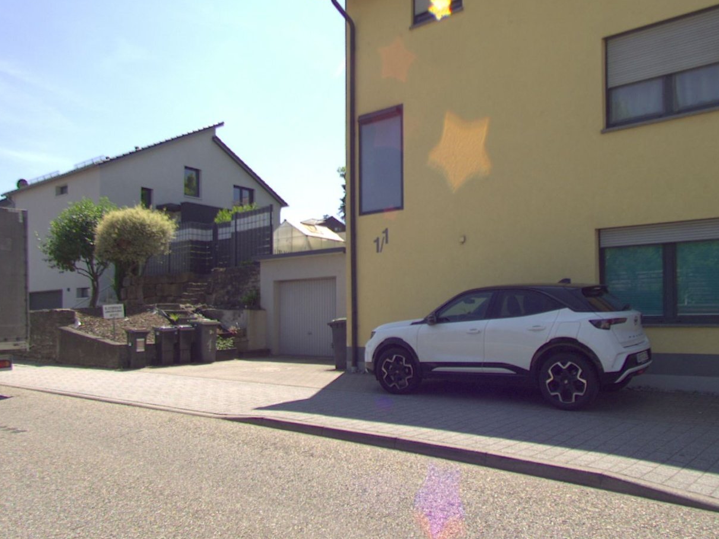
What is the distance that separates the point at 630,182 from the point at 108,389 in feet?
31.1

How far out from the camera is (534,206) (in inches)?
380

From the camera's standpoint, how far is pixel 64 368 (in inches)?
588

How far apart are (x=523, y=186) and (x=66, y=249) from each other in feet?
51.0

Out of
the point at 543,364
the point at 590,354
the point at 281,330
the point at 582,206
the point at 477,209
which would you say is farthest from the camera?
the point at 281,330

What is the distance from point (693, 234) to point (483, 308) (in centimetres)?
329

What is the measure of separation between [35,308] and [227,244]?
35.7 ft

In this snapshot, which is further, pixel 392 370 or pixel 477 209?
pixel 477 209

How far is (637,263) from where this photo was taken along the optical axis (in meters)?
8.76

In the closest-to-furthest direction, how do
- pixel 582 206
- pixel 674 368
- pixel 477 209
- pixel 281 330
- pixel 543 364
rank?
pixel 543 364
pixel 674 368
pixel 582 206
pixel 477 209
pixel 281 330

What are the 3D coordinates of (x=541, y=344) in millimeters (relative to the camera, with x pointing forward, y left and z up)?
(7129, -2227, -887)

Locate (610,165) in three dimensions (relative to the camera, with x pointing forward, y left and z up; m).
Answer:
(8.93, -3.82, 1.53)

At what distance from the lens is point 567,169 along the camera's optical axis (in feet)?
30.7

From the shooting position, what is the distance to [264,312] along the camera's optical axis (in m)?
17.4

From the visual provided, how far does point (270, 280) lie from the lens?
681 inches

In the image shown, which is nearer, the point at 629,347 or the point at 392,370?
the point at 629,347

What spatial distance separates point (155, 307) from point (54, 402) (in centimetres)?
861

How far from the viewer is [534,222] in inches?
379

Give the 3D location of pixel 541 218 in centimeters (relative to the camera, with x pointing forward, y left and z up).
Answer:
(953, -296, 80)

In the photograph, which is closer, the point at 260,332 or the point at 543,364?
the point at 543,364

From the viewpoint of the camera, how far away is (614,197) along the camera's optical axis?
8.81 m

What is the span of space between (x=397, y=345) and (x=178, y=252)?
1457 cm

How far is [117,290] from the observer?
23.7 metres
